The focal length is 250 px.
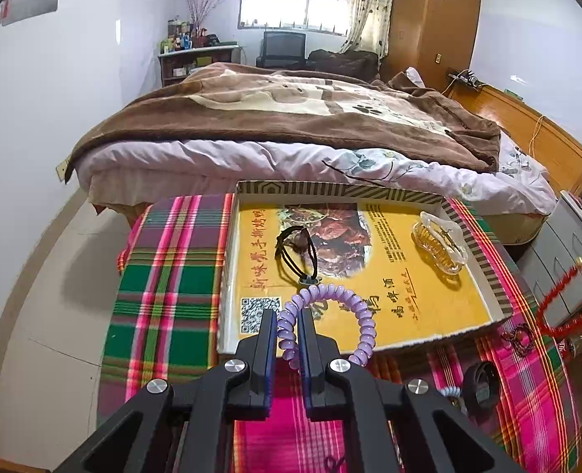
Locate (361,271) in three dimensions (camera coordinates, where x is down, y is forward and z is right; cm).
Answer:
(3.9, 27.5, 7.9)

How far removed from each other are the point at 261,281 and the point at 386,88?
195.5cm

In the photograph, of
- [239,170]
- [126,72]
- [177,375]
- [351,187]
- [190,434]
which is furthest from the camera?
[126,72]

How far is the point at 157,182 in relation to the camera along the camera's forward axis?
1.891 ft

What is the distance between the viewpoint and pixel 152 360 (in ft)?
0.600

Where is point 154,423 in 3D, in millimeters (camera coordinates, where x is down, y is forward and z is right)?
(50, 47, -37)

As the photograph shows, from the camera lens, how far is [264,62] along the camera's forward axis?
212.7 cm

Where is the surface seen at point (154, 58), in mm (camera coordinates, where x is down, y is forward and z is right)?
(-1647, 1635, -1228)

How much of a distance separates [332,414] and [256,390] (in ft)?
0.085

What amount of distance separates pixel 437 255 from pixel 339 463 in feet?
0.867

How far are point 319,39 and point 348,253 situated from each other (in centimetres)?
273.7

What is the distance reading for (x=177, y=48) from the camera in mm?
1763

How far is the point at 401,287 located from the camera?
0.263 m

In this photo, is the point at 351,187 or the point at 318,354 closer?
the point at 318,354

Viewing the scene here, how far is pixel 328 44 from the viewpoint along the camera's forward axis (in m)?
2.081

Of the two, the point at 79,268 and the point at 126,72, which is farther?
the point at 126,72

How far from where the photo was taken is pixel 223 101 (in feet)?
2.547

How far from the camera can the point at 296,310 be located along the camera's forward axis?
0.413ft

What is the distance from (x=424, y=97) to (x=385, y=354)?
5.863ft

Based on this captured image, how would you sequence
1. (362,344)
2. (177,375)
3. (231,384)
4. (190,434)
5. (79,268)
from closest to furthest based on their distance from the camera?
(190,434)
(231,384)
(362,344)
(177,375)
(79,268)

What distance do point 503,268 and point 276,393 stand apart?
39.2cm

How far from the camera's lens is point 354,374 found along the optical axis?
0.236 ft

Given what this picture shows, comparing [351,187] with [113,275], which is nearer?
[351,187]
